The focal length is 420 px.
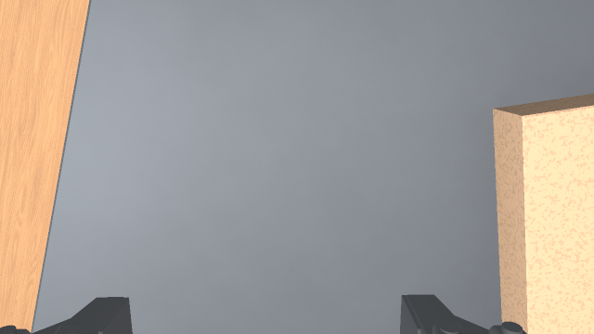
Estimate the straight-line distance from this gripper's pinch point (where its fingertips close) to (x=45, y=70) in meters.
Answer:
1.115

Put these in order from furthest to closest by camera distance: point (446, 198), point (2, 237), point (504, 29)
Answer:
point (2, 237) → point (446, 198) → point (504, 29)

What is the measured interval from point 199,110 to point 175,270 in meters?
0.090

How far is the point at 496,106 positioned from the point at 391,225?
0.261 feet

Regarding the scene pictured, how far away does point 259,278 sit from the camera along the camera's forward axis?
23.5cm

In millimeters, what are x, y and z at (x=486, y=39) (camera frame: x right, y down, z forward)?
(90, -61, 202)

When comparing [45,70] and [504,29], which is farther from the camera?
[45,70]

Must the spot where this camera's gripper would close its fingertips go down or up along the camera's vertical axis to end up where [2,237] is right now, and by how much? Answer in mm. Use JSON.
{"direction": "down", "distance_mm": 142}

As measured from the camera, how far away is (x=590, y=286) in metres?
0.199

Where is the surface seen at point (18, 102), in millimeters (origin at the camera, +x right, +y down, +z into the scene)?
(-686, -159, 1045)

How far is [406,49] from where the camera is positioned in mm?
204

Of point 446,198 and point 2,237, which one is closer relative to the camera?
point 446,198

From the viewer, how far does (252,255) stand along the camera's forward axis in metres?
0.231

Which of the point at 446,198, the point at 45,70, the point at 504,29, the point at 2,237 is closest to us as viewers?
the point at 504,29

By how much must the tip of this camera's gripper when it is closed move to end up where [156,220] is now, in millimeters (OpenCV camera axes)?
(-66, -17, 101)

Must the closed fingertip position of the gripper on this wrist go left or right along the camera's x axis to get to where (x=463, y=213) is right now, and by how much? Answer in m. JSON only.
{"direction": "right", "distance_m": 0.097}

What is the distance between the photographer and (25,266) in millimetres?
1153

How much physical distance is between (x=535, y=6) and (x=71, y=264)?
271 millimetres

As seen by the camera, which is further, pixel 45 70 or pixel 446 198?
pixel 45 70

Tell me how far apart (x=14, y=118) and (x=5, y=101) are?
0.044m

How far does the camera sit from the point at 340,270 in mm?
233

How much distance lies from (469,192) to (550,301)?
0.062 m

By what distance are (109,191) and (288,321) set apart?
0.398 feet

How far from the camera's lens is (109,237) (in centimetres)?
23.0

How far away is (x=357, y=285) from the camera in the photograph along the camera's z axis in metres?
0.235

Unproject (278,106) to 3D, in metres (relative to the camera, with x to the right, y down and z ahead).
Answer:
(-0.009, -0.030, 0.211)

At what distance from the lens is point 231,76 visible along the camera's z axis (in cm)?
20.8
